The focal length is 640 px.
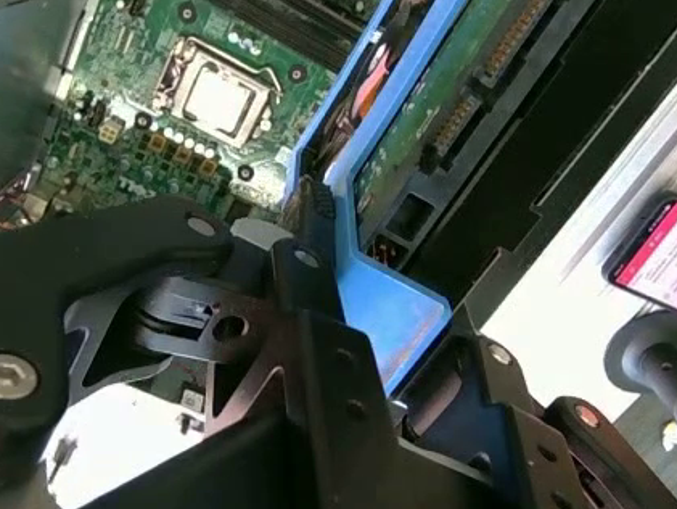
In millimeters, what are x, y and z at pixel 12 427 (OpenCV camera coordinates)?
(-32, 17, 61)

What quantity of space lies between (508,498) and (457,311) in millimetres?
59

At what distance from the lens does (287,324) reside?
9.4 cm

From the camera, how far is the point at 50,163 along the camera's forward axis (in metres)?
0.430

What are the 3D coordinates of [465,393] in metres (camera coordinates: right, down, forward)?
(0.023, 0.026, 0.117)

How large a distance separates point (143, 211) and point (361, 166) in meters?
0.069

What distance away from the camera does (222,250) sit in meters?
0.107

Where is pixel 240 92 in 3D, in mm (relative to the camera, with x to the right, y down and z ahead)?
(-62, -102, 408)

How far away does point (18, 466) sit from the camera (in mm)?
64

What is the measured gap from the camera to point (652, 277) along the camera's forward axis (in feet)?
1.602

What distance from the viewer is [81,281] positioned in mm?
83

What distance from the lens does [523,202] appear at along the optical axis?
13.6 cm

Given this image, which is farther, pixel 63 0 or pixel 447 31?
pixel 63 0

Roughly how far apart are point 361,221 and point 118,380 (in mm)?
67

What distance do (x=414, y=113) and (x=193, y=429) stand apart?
249 mm

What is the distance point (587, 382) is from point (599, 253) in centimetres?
12.6

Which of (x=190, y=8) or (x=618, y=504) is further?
(x=190, y=8)

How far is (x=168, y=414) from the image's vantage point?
1.089ft

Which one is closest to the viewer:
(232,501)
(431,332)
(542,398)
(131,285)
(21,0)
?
(232,501)

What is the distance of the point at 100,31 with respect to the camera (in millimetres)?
395

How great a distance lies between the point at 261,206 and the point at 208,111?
0.075m

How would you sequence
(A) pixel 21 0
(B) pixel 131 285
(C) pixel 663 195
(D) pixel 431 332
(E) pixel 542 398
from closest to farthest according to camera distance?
(B) pixel 131 285 < (D) pixel 431 332 < (A) pixel 21 0 < (C) pixel 663 195 < (E) pixel 542 398

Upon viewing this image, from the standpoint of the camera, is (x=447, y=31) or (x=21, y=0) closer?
(x=447, y=31)
